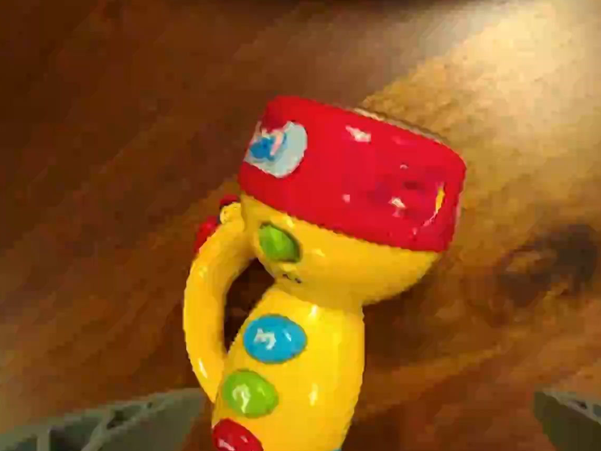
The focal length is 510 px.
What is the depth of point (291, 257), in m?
0.160
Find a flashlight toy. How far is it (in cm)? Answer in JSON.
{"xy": [313, 290], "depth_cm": 16.9}
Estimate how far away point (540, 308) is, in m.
0.216
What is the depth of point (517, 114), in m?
0.215
